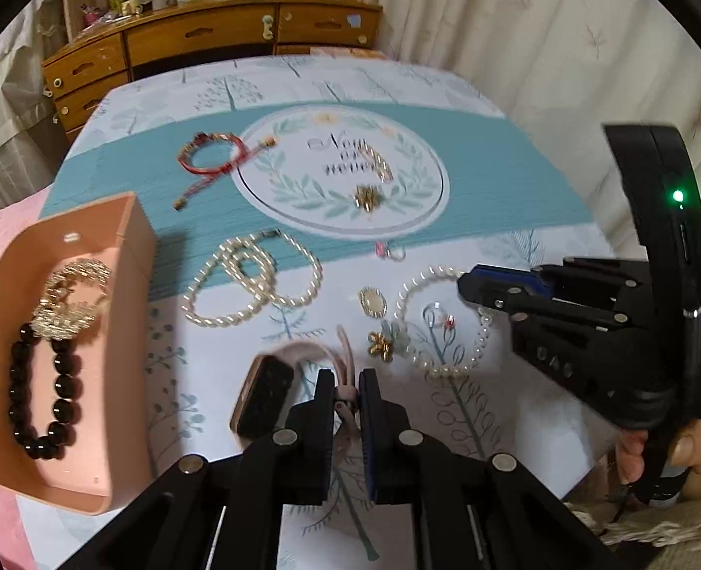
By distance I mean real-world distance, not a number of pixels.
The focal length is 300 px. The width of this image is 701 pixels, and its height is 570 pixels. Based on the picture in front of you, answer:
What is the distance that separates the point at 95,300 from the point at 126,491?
0.129 meters

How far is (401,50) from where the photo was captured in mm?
771

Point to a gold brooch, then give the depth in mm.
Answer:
(367, 197), 238 mm

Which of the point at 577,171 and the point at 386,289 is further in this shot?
the point at 577,171

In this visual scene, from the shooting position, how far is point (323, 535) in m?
0.118

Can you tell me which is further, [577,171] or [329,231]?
[577,171]

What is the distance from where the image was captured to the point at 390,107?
0.341 meters

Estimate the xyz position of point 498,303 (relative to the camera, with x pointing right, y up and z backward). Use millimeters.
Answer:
(82, -9, -155)

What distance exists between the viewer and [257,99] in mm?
306

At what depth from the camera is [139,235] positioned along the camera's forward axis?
0.504ft

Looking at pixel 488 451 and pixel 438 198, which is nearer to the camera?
pixel 488 451

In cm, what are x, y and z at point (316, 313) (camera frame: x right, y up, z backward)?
(-2.1, -1.7, -18.2)

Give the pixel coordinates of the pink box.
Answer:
[140,264]

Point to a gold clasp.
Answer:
[382, 165]

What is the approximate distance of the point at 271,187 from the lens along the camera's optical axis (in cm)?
22.9

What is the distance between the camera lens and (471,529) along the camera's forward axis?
0.042m

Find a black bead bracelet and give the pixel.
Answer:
(41,392)

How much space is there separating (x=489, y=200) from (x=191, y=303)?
0.278 m

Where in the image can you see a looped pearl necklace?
[254, 284]

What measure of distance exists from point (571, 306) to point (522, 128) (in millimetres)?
501

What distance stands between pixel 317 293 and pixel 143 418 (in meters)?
0.130

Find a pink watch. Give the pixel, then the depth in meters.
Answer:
(266, 403), 0.131 meters

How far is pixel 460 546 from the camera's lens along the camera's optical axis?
38mm
